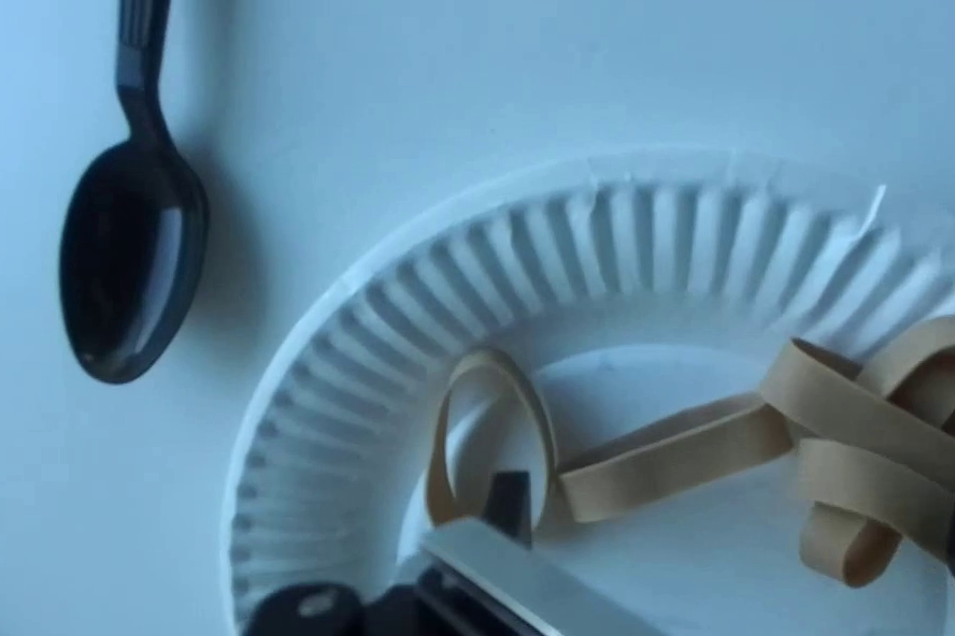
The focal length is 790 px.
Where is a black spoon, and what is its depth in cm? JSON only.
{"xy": [123, 262], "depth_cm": 18.6}
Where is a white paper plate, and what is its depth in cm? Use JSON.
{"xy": [656, 230], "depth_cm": 16.7}
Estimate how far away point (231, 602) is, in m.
0.203
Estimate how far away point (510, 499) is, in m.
0.138
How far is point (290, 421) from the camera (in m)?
0.188
